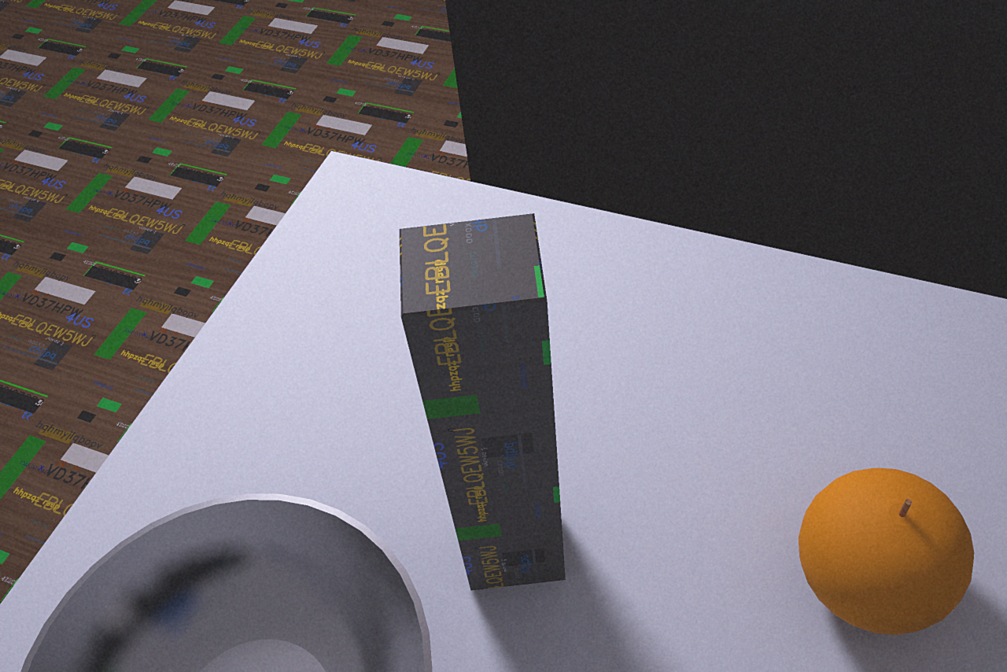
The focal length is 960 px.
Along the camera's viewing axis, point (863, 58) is 67.3 cm out.
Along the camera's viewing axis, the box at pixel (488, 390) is 31.8 cm out.
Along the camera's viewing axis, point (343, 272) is 57.0 cm out.
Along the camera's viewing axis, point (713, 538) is 44.7 cm out.
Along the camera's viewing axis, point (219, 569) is 43.3 cm out.
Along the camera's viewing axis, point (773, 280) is 54.1 cm out.
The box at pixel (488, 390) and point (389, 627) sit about 14.3 cm from each other.
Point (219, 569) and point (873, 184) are 57.1 cm apart.
